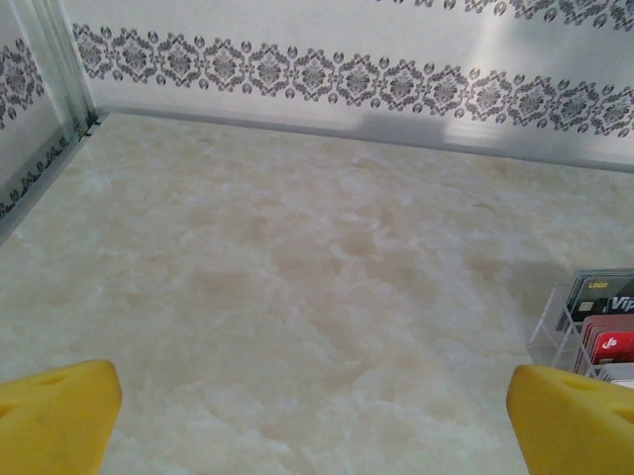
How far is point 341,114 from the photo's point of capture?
1.820 feet

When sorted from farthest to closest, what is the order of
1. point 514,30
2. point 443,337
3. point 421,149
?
point 421,149 > point 514,30 > point 443,337

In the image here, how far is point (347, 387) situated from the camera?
1.016 ft

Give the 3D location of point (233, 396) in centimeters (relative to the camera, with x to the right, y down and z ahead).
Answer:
(-5.9, 11.9, 29.8)

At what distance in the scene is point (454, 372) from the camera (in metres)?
0.325

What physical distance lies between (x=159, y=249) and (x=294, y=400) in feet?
0.655

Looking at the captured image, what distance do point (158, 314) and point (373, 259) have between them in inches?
8.35

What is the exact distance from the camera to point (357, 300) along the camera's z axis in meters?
0.367

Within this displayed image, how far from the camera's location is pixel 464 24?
463 mm

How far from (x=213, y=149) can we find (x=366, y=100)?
0.219 metres

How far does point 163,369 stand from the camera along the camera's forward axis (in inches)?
12.06

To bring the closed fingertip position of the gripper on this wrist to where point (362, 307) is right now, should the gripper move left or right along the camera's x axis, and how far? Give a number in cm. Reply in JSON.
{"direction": "right", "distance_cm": 4.7}

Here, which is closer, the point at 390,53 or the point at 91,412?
the point at 91,412

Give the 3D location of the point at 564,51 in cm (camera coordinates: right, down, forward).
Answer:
(31.5, -23.5, 47.8)

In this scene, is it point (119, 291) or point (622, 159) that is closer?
point (119, 291)

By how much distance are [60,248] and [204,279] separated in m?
0.147

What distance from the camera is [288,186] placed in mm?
470

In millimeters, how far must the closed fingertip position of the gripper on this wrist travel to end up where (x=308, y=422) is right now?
220

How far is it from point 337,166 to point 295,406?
1.011 feet

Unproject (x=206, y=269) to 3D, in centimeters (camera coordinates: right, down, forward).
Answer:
(-10.0, 2.8, 37.6)

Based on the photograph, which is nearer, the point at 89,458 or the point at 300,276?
the point at 89,458

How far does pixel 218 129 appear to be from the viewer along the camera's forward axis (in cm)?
54.0

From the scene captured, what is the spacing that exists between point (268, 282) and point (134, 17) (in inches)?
14.99

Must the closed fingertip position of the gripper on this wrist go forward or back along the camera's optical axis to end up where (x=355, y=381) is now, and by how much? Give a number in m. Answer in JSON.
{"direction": "forward", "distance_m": 0.220}

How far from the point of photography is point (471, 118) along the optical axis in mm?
547

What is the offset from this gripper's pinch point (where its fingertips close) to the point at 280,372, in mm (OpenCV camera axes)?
(-25, 72, 219)

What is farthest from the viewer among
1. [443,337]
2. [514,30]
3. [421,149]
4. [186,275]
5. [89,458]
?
[421,149]
